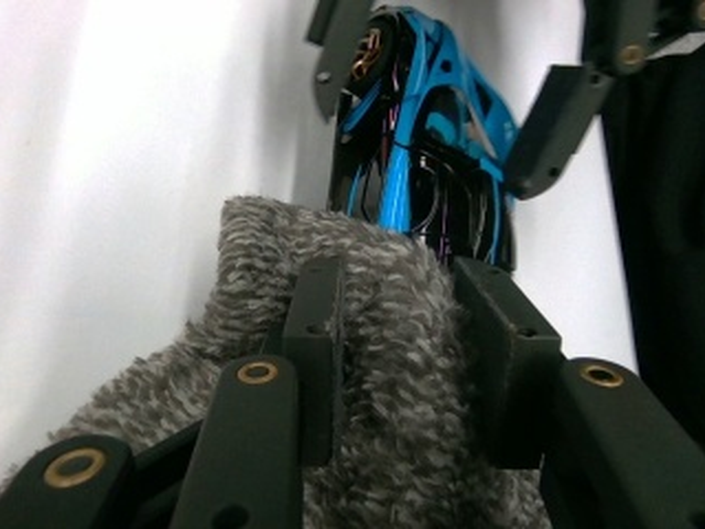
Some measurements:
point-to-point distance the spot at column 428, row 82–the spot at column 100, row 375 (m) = 0.139
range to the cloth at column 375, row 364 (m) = 0.089
